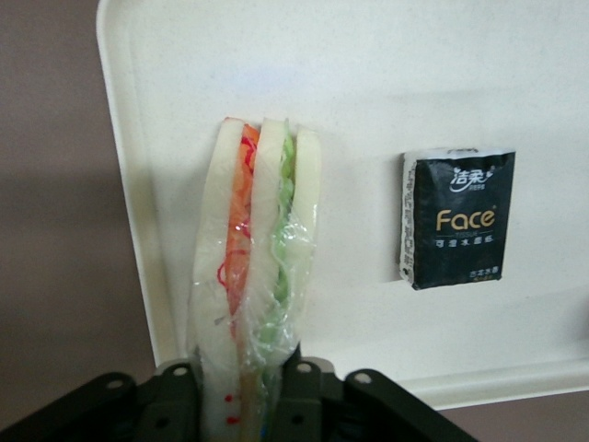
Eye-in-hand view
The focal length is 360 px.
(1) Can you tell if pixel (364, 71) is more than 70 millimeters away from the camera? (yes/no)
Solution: yes
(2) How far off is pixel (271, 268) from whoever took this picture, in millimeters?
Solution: 125 millimeters
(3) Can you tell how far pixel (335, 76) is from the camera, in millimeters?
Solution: 184 millimeters
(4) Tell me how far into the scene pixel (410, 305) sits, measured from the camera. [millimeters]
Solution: 227 millimeters
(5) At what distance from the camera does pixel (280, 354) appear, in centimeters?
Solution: 11.8 centimeters
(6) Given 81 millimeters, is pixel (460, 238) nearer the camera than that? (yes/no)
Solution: no
